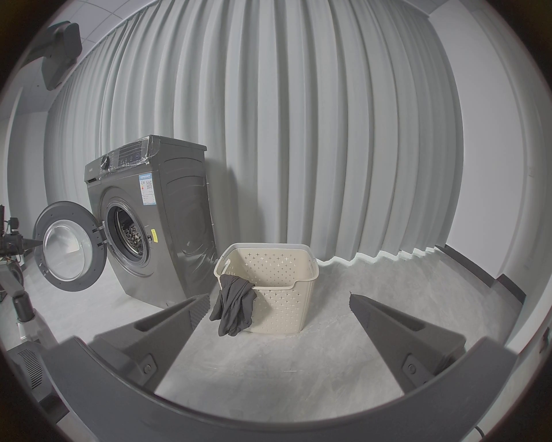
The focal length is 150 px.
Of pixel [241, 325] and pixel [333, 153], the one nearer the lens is pixel [241, 325].
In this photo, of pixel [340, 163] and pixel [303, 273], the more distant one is pixel [340, 163].
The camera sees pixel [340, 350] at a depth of 19.2 inches.
